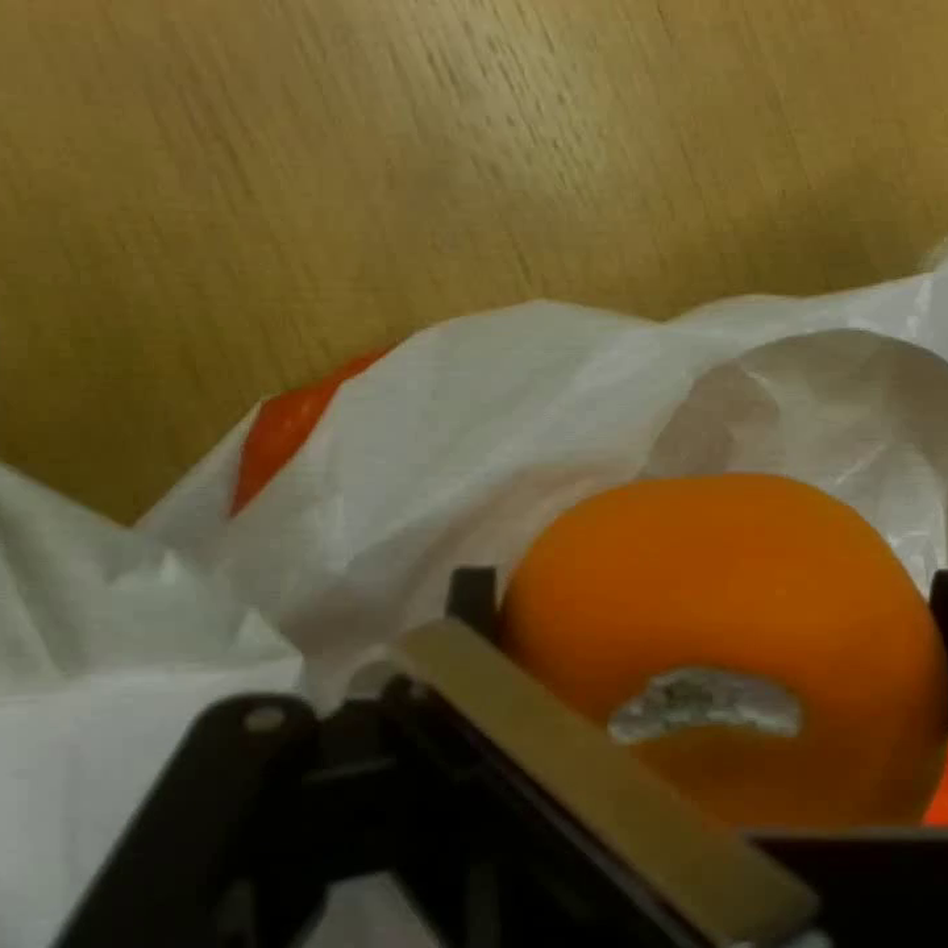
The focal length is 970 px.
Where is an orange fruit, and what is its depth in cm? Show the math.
Pixel: (723, 581)
Opposite edges: (578, 506), (938, 781)
Size in the image = sqrt((938 - 578)^2 + (781 - 506)^2) = 453 px
Real size ≈ 6.3 cm
Distance = focal length * real size / size in the image = 970 * 6.3 / 453 = 13.5 cm
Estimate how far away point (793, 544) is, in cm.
13.7
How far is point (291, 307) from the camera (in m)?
0.218
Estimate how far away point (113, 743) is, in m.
0.137
